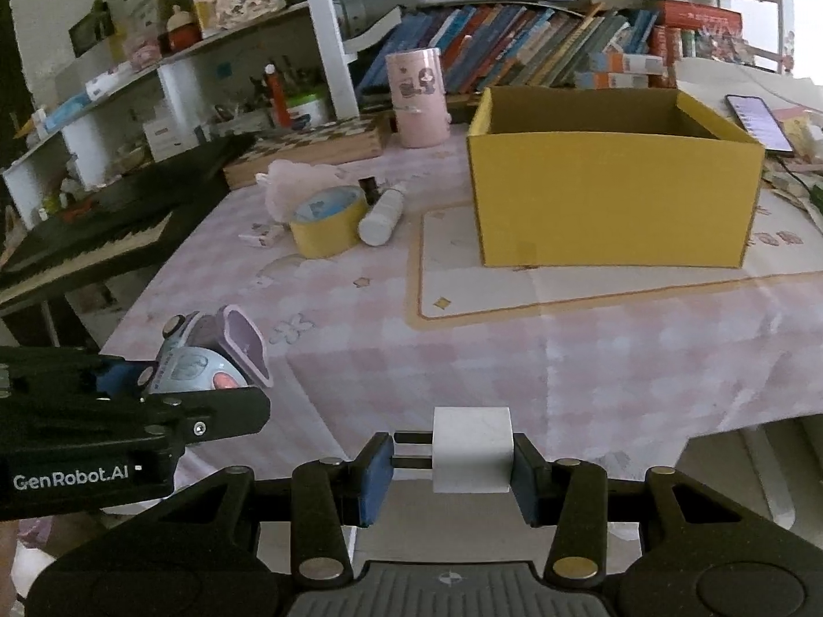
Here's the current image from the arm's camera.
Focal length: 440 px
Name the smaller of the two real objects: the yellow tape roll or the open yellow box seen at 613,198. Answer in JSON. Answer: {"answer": "yellow tape roll"}
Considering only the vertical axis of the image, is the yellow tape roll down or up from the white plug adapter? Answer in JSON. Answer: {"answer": "up"}
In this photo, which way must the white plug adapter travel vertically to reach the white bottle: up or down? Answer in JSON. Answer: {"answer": "up"}
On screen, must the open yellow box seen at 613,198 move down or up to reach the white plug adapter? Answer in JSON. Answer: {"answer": "down"}
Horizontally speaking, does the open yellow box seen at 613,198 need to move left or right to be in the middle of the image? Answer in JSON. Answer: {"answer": "left"}
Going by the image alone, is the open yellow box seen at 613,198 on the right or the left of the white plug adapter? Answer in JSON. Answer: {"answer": "right"}
